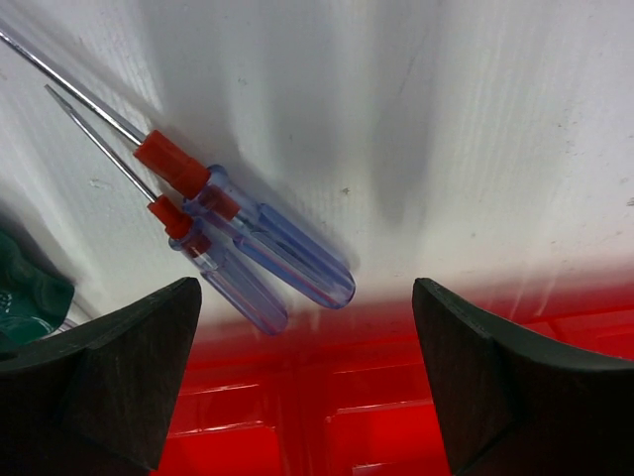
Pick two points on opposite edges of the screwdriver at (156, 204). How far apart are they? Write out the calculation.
Real size ~ 12.4 cm
Edges: (69, 116), (282, 330)
Size in the image = sqrt((282 - 69)**2 + (330 - 116)**2) = 302 px
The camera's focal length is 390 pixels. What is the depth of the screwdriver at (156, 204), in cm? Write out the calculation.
Distance = focal length * real size / size in the image = 390 * 12.4 / 302 = 16.0 cm
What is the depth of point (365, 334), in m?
0.209
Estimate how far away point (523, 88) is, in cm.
13.6
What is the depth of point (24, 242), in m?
0.152
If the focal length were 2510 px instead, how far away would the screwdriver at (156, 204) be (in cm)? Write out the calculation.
Distance = focal length * real size / size in the image = 2510 * 12.4 / 302 = 103.1 cm
